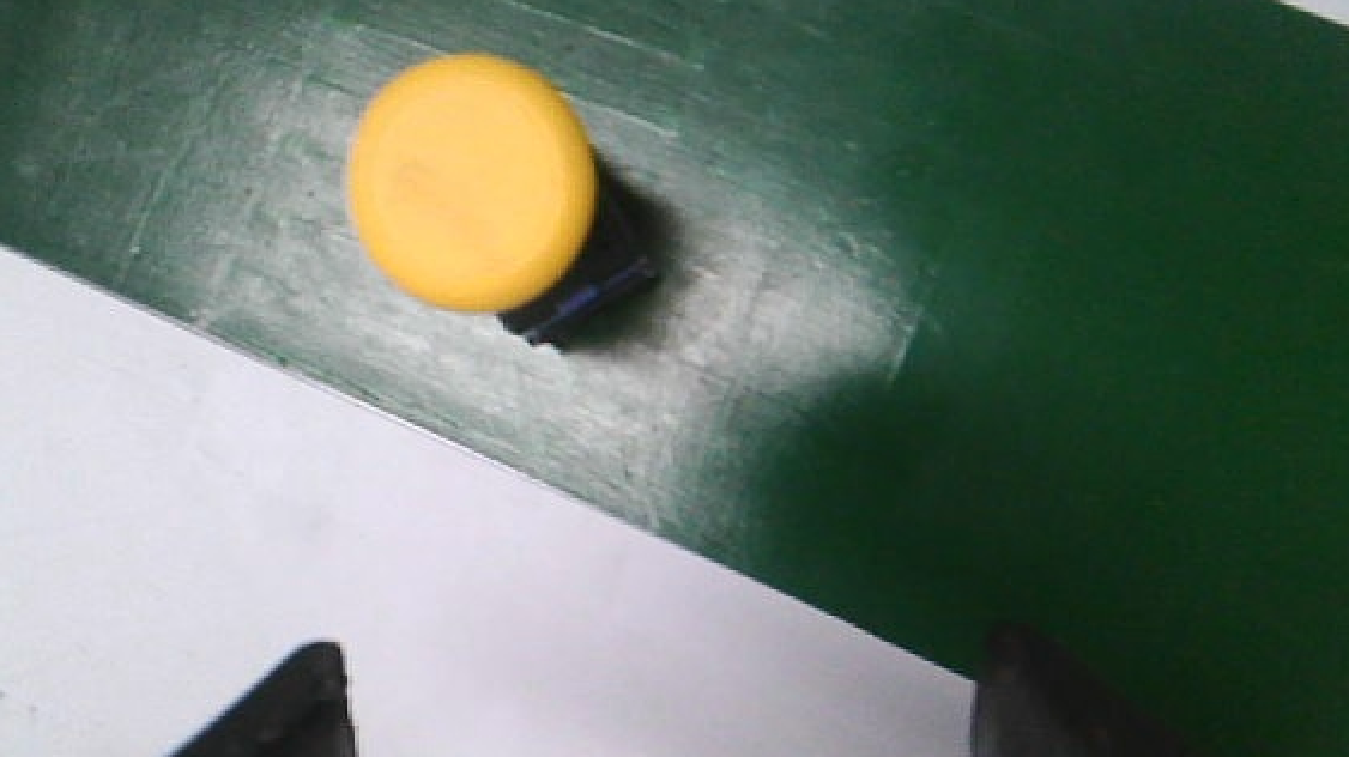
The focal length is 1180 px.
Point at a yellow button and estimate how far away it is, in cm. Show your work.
Pixel: (470, 168)
Opposite edges: (472, 56), (472, 310)
Size in the image = 310 - 56 = 254 px
Physical size ~ 3.7 cm
Distance = focal length * physical size / size in the image = 1180 * 3.7 / 254 = 17.2 cm
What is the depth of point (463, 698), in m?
0.33
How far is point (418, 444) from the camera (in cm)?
32.5
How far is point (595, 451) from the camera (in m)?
0.25
